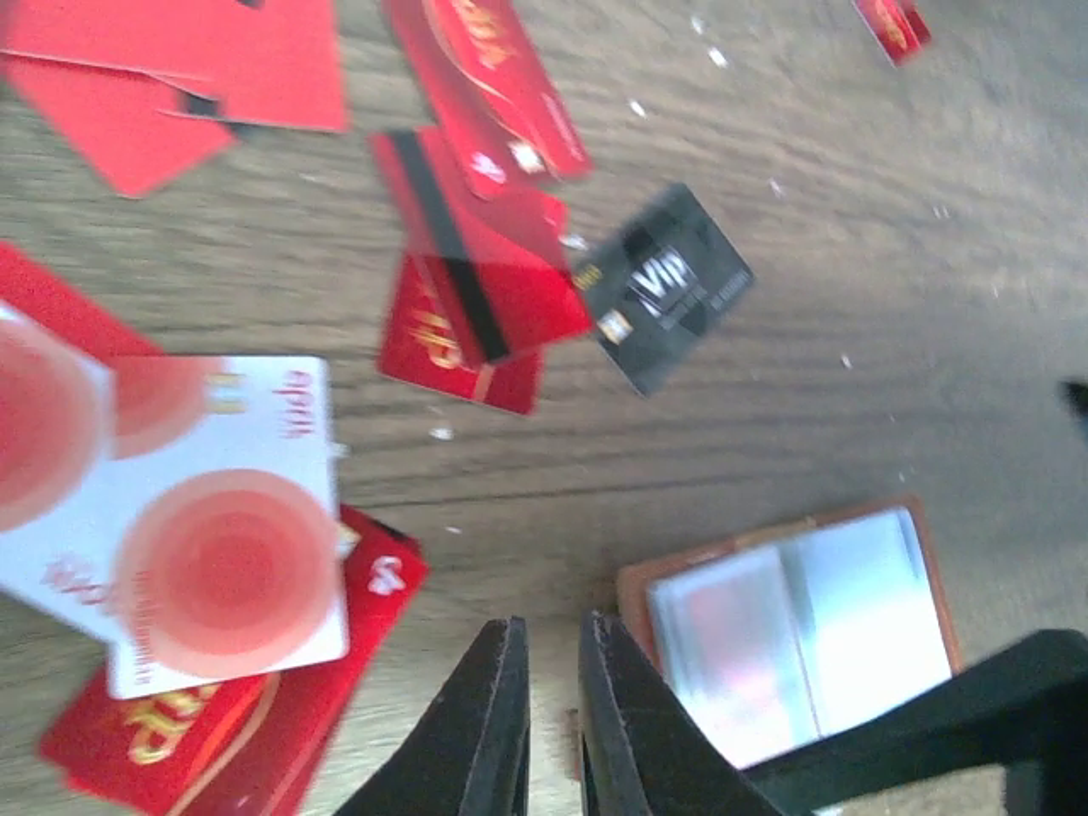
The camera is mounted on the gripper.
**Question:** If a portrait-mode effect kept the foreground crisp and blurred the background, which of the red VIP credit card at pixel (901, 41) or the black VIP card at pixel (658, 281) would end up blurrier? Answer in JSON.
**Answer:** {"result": "the red VIP credit card"}

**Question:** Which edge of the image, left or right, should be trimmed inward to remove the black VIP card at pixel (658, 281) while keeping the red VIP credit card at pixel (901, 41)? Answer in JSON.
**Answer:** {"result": "left"}

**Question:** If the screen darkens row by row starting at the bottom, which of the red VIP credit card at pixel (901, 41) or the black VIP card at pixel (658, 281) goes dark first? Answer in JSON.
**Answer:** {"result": "the black VIP card"}

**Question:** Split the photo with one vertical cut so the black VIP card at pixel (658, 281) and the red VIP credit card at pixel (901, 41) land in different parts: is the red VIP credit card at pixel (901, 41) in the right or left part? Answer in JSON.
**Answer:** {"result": "right"}

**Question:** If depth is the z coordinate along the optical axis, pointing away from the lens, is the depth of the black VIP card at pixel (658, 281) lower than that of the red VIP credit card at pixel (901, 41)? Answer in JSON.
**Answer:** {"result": "yes"}

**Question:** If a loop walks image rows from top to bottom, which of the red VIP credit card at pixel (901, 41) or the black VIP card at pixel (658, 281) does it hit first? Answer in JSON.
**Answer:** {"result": "the red VIP credit card"}

